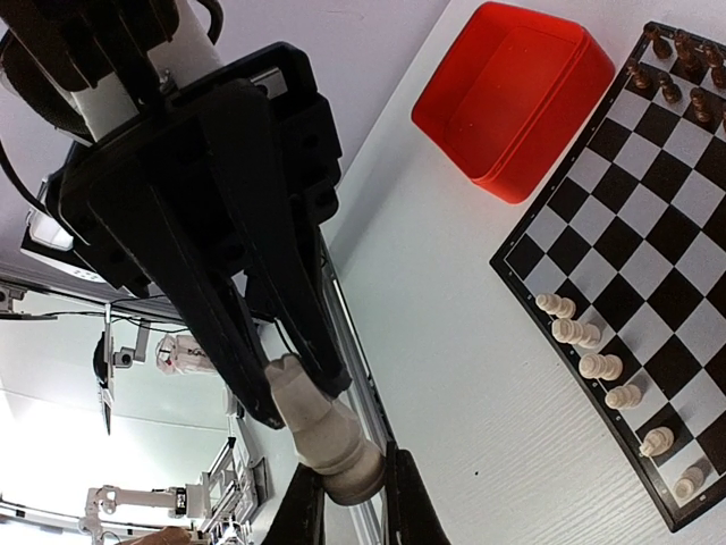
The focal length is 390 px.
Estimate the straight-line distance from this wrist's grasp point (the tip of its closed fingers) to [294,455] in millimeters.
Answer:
591

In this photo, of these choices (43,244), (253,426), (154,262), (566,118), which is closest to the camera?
(154,262)

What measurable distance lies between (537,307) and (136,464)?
82.90 inches

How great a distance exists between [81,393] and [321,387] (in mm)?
1877

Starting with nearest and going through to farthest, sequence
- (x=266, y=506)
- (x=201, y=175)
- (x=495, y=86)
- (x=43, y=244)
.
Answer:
(x=201, y=175) → (x=43, y=244) → (x=495, y=86) → (x=266, y=506)

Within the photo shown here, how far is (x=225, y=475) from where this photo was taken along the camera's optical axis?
0.892 meters

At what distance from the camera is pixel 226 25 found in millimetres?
500

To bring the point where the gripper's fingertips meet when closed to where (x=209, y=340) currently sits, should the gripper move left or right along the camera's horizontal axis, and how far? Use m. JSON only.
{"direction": "left", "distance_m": 0.032}

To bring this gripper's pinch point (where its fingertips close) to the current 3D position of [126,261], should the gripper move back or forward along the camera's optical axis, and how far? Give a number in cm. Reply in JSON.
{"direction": "forward", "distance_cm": 3.7}

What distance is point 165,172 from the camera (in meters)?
0.103

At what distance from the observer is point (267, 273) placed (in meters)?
0.088

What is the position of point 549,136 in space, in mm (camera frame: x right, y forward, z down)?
(174, 304, -121)

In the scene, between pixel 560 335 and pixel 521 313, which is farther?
pixel 521 313

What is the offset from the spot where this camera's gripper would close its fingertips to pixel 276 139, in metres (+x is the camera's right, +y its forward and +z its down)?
(-0.020, 0.003, -0.087)

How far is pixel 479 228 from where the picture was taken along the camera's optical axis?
1.304ft

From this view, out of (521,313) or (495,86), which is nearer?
(521,313)

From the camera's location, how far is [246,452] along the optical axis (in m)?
0.772

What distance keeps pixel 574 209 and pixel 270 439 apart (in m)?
0.671

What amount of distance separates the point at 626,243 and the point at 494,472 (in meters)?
0.225

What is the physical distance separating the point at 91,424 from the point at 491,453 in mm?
1901

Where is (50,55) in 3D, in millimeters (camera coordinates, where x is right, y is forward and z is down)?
(-71, 62, -51)

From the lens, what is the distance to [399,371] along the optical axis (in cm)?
45.5

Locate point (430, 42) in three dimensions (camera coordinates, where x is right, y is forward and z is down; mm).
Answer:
(125, 559, -380)

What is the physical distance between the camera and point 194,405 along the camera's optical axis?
1670mm

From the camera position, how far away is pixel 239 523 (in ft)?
2.491

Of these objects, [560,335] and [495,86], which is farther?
[495,86]

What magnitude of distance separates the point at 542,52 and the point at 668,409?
0.370 meters
